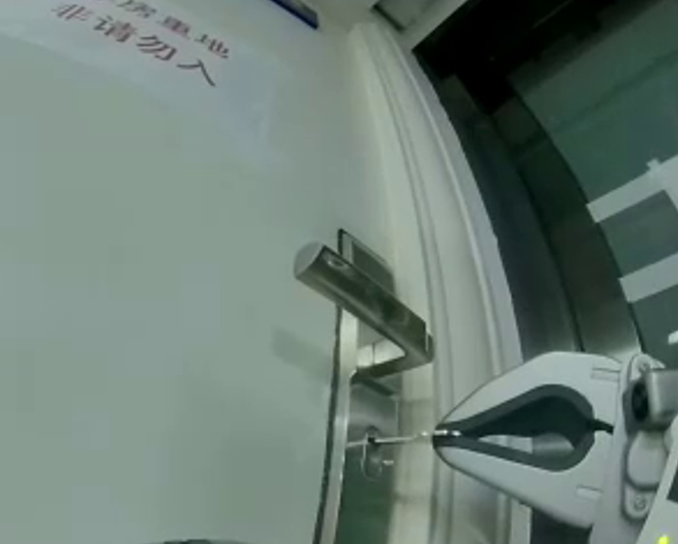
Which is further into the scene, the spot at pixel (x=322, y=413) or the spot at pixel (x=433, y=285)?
spot at pixel (x=433, y=285)
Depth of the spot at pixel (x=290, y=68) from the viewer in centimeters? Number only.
49.9
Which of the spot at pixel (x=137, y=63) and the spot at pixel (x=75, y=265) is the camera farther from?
spot at pixel (x=137, y=63)
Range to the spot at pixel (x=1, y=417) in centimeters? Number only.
9.5
